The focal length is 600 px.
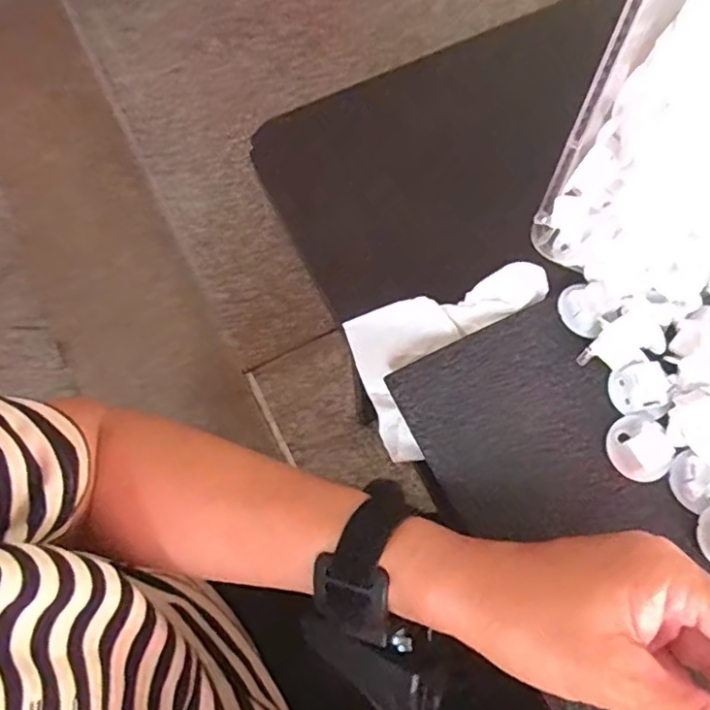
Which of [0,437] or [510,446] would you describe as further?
[510,446]

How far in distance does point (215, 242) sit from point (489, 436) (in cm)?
100.9

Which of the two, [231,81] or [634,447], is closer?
[634,447]

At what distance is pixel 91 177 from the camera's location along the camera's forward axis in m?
1.317

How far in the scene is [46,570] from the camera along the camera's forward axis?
230 millimetres

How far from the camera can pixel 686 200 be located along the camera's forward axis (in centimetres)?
32.8

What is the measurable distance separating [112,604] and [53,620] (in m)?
0.028

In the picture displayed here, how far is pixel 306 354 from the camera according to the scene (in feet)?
3.740

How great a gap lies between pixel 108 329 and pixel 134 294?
8.8 centimetres

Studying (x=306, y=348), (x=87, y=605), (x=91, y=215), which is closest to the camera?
(x=87, y=605)

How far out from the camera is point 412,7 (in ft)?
5.115

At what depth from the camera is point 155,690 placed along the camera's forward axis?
27.8 cm

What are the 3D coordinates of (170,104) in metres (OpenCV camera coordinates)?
(-0.428, -0.581, 1.381)

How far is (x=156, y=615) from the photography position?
27.8cm

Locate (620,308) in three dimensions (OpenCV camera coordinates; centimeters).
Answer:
(14.0, -2.4, 31.4)

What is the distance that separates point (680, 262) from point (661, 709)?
21.7 cm

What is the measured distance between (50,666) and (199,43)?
1459 mm

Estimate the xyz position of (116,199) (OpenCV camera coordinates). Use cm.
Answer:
(-52.9, -34.6, 132.2)

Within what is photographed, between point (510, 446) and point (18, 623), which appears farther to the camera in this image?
point (510, 446)

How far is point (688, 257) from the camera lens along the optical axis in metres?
0.321

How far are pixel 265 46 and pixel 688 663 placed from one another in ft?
4.936

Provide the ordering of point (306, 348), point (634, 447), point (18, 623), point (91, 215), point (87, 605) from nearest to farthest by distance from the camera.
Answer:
point (18, 623) < point (87, 605) < point (634, 447) < point (306, 348) < point (91, 215)

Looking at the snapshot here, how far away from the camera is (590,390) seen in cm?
31.1
